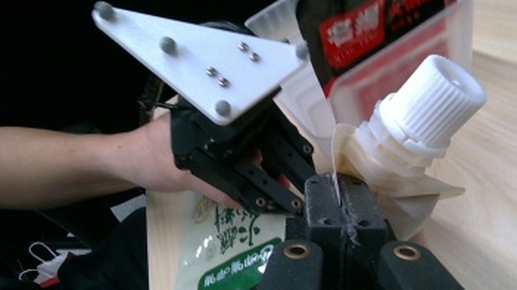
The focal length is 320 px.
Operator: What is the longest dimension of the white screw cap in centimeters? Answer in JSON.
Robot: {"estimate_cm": 2.7}
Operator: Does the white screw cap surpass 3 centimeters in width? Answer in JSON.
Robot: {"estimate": false}
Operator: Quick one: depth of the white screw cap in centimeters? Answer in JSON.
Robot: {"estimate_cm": 8.2}
